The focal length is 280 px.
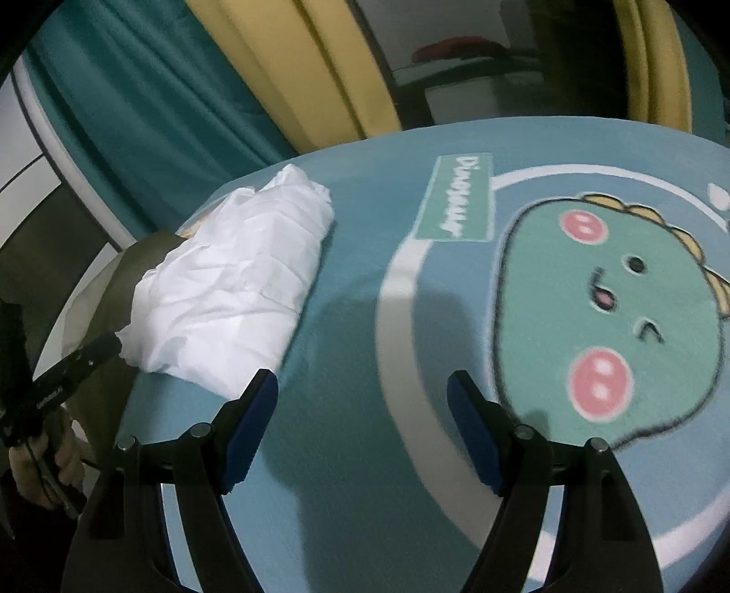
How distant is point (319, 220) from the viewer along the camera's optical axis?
20.1 cm

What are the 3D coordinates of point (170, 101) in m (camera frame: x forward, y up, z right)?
(0.334, 0.373, -0.354)

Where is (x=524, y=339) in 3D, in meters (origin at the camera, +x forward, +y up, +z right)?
(0.114, -0.018, 0.077)

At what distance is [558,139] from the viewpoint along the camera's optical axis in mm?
199

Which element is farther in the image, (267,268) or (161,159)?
(161,159)

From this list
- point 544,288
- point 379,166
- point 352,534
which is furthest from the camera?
point 379,166

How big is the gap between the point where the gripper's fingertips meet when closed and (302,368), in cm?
4.4

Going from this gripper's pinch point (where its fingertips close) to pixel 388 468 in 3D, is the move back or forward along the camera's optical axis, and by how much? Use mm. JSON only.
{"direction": "back", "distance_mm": 26}

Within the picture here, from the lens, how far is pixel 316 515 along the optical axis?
98 millimetres

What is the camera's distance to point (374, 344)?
0.482ft

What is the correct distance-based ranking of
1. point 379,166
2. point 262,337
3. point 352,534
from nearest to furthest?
point 352,534 → point 262,337 → point 379,166

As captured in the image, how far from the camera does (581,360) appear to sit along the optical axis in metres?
0.094

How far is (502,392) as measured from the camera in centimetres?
10.4

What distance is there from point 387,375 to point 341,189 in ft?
0.717

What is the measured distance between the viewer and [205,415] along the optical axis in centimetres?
16.0

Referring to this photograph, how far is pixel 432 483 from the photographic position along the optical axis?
92 millimetres

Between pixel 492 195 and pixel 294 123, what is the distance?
1.314 feet

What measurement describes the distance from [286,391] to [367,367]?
0.050m

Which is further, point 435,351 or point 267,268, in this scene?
point 267,268

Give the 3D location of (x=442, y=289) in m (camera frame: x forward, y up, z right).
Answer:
(0.150, 0.006, 0.045)

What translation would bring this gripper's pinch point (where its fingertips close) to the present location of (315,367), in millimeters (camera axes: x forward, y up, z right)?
(24, 0, -26)

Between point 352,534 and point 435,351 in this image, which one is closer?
point 352,534

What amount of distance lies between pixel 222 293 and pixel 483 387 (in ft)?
0.517

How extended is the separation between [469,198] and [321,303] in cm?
13.4

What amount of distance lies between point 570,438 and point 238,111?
22.76 inches

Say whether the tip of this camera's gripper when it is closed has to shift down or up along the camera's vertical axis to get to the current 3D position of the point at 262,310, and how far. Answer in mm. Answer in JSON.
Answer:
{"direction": "up", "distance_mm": 31}

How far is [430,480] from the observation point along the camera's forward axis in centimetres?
9.3
